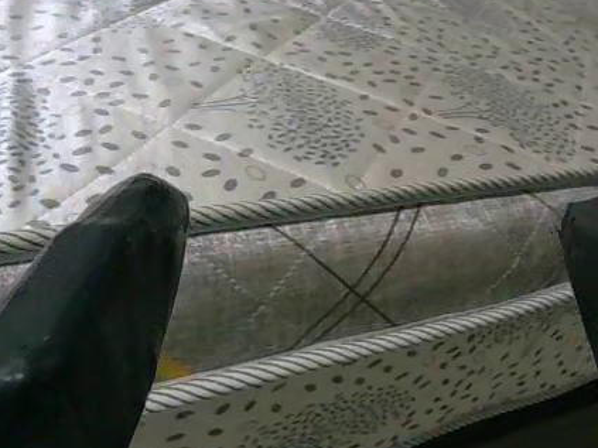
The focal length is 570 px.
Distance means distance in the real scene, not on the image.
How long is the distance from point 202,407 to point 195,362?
0.081 feet

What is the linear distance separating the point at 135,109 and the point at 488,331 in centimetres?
21.7

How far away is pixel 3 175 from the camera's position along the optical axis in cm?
23.9

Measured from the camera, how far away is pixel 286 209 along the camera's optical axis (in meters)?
0.250

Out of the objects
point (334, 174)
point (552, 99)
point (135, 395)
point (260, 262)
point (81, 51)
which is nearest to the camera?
point (135, 395)

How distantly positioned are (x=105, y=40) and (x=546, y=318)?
306 millimetres

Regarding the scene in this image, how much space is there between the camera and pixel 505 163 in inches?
12.13

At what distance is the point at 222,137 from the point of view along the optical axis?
28.2cm

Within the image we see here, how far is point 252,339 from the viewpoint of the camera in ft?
0.822

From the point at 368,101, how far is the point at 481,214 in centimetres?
9.9

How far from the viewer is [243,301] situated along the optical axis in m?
0.241

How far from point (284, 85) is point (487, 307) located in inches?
6.59

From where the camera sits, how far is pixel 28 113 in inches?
10.81

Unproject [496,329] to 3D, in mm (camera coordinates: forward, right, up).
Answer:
(309, 107, -57)

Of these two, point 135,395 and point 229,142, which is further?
point 229,142

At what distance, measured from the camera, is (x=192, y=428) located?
0.864ft

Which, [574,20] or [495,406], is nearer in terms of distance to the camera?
[495,406]

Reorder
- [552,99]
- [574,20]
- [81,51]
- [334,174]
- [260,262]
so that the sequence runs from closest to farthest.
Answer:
[260,262], [334,174], [81,51], [552,99], [574,20]

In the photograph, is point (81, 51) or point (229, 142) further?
point (81, 51)

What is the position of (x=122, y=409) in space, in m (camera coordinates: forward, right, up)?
(0.078, -0.023, -0.024)

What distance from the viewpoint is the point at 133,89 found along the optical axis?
0.303 meters

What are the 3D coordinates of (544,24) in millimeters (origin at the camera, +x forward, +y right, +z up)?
(502, 226, 183)

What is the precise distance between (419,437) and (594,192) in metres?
0.190
